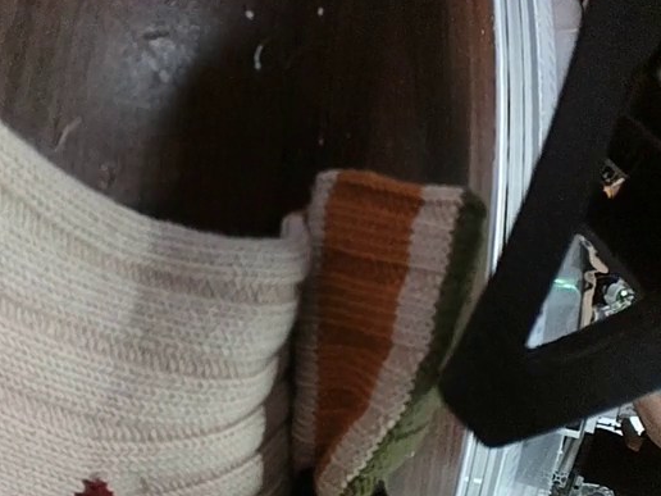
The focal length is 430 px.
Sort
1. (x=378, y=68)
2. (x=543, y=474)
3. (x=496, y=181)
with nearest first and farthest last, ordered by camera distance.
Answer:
1. (x=378, y=68)
2. (x=496, y=181)
3. (x=543, y=474)

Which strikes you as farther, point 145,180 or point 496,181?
point 496,181

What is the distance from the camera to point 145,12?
0.057 metres

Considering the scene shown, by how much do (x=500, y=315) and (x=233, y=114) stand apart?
0.056 m

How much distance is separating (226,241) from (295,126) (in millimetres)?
35

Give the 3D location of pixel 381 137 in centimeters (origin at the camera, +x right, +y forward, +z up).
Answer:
(1.3, 10.9, 2.9)

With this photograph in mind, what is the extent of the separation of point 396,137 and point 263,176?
1.95 inches

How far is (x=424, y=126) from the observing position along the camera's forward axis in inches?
5.01

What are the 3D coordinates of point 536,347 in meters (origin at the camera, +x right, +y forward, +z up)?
(0.031, 0.059, -0.015)

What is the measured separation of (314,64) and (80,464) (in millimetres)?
85

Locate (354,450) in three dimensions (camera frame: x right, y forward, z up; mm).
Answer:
(4, 71, -36)

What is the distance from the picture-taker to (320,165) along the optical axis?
0.092 meters

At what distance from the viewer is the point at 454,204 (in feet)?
0.218

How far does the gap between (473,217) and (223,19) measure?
55 millimetres

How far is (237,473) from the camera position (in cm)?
6.5

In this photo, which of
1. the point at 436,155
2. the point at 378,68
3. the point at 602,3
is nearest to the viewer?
the point at 602,3

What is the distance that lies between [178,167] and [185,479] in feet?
0.163

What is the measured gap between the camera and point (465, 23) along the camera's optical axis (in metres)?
0.150

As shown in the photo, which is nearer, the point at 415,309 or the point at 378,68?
the point at 415,309

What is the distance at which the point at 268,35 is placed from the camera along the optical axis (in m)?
0.077

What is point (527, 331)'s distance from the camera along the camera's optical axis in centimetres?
5.8

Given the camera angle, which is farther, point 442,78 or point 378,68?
point 442,78

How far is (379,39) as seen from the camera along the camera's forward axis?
0.105 meters
